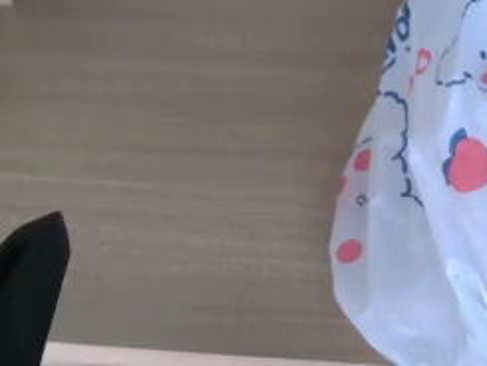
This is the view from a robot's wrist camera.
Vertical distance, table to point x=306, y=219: 0 centimeters
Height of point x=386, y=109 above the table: 9 centimeters
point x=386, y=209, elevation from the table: 7 centimeters
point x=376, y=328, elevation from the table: 4 centimeters
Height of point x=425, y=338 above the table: 5 centimeters
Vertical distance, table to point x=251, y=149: 0 centimeters
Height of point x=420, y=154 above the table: 12 centimeters
